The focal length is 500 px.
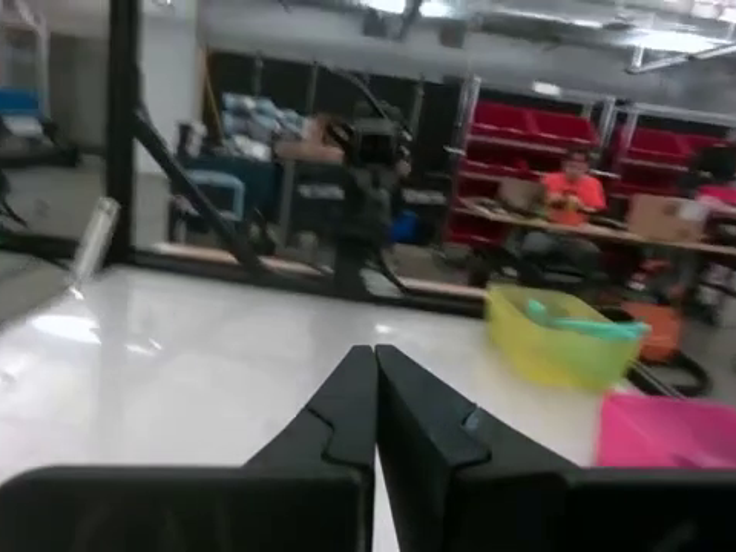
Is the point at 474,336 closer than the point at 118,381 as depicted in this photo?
No

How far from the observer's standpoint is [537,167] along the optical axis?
14.513ft

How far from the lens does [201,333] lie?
1.852 feet

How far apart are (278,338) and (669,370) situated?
3.151 meters

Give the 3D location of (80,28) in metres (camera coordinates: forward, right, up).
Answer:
(3.752, -2.300, 1.984)

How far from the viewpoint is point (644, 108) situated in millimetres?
4332

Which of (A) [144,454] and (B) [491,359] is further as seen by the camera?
(B) [491,359]

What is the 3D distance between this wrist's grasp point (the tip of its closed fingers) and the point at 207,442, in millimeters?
314

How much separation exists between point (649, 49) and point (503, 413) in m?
4.769

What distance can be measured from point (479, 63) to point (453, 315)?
4.067 m

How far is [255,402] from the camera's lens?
1.459 feet

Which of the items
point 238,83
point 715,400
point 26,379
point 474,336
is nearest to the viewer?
point 26,379

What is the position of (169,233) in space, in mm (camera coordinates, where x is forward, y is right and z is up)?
(2977, -1235, 261)

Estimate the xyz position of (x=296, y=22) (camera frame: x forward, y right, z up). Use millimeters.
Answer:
(4225, -621, 2184)

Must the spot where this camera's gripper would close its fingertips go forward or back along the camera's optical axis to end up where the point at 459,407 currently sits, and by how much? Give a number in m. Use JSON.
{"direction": "back", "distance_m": 0.034}

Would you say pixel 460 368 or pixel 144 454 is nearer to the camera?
pixel 144 454

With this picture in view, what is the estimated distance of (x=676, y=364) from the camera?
3.182 m

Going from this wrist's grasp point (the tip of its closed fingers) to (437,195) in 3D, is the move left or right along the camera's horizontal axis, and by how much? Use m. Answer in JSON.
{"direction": "right", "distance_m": 0.081}

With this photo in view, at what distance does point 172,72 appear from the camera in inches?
137.54

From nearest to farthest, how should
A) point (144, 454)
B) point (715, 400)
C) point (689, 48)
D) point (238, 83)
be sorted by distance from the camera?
point (144, 454)
point (715, 400)
point (238, 83)
point (689, 48)

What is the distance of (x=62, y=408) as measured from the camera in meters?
0.378

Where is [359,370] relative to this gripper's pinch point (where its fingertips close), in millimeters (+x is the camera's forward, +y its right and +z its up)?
(-19, -2, 2)

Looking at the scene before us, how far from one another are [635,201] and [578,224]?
0.393m

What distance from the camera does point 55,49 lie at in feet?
12.394

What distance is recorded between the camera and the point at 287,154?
287.3cm

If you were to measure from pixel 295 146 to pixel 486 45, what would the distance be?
2.308m

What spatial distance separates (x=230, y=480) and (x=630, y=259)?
3.775 metres
